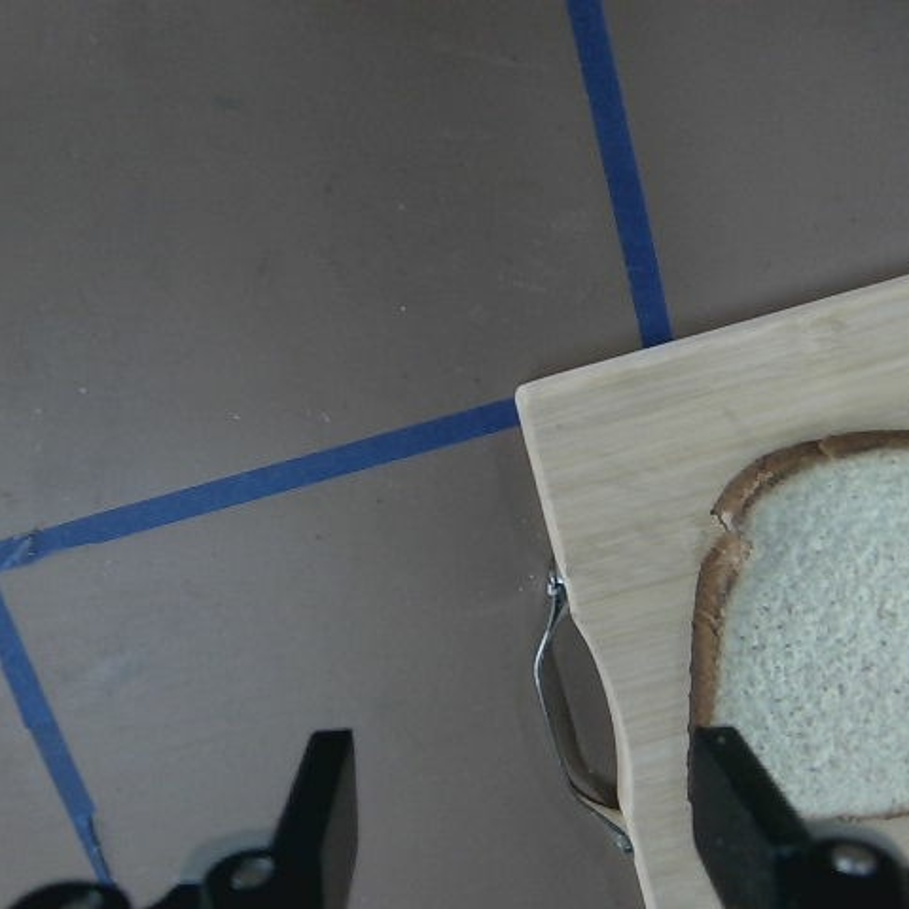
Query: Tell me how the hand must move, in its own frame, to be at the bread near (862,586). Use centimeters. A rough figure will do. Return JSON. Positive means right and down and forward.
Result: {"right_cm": 12, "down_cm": 0, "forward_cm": 12}
